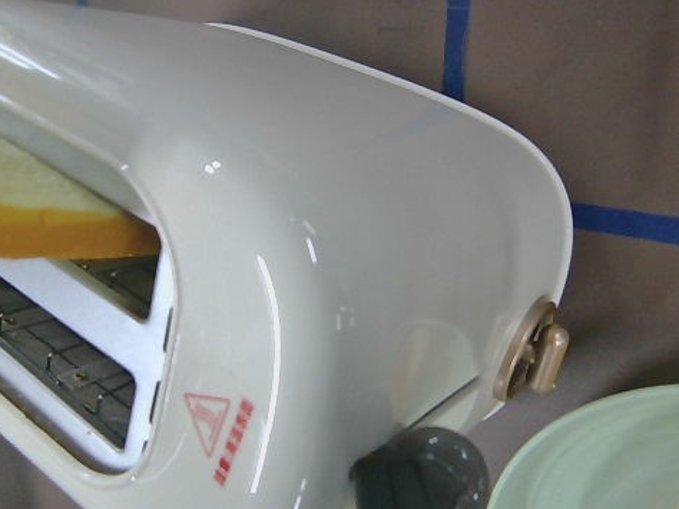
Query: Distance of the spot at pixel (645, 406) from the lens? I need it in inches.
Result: about 9.6 in
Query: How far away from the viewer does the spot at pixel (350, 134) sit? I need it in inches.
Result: about 6.9 in
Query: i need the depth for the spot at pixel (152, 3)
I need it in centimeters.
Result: about 36.7 cm
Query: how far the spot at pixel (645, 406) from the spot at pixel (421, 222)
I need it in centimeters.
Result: about 13.4 cm
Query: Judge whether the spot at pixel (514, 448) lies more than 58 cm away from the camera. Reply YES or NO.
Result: NO
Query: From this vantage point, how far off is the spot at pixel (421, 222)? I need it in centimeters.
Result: about 16.9 cm
